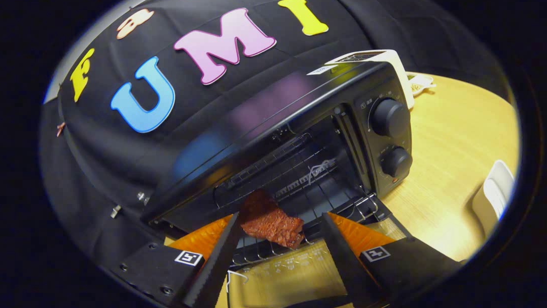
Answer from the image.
Prompt: Check: point (154,119) nearer than 40cm to camera? Answer yes or no.
Response: no

Prompt: distance from camera to point (214,34)? I need it in centimetres. Number only.
Response: 46.7

Prompt: For this image, is point (267,83) less than 90cm away from the camera? Answer yes or no.
Response: yes

Prompt: How far into the scene is point (188,247), counting from the camera? I need it in centimetres. Number only.
Response: 8.2

